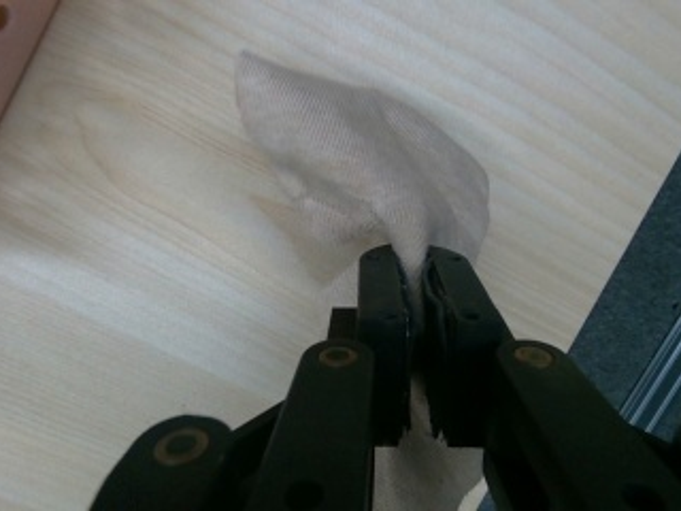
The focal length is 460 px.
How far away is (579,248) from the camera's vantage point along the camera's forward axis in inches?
7.32

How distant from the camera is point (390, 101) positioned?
167 mm

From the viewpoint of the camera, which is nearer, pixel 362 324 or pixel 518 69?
pixel 362 324

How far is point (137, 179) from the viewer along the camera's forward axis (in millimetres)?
176

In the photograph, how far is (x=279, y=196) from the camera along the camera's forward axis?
0.585ft

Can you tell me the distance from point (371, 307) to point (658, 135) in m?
0.170

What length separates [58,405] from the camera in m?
0.185

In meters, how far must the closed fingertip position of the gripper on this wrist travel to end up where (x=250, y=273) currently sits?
0.086

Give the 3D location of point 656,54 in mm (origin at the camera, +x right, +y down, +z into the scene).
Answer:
(127, -81, 177)

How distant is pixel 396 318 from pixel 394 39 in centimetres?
13.1

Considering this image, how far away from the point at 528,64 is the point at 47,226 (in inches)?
7.57

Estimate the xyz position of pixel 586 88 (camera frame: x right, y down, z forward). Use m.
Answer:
(0.098, -0.067, 0.178)

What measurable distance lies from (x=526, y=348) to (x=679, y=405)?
1.169 metres

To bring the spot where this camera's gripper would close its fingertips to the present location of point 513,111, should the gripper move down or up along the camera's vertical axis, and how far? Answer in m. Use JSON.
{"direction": "up", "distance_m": 0.063}

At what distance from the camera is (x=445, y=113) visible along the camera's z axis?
177 millimetres

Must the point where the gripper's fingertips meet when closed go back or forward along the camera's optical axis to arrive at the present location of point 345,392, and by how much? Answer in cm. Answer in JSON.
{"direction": "back", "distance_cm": 4.7}

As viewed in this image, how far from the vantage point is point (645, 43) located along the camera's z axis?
177mm

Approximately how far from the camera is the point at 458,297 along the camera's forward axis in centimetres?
8.4

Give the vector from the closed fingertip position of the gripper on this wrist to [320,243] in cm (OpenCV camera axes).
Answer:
(-2.4, -1.1, 7.0)

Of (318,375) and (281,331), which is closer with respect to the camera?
(318,375)

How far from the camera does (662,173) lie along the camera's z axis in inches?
7.24

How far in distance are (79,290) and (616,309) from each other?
3.281ft

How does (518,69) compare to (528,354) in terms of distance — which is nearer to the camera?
(528,354)

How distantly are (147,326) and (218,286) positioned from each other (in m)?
0.031

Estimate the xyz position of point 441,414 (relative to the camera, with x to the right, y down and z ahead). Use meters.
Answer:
(0.018, 0.028, 0.082)
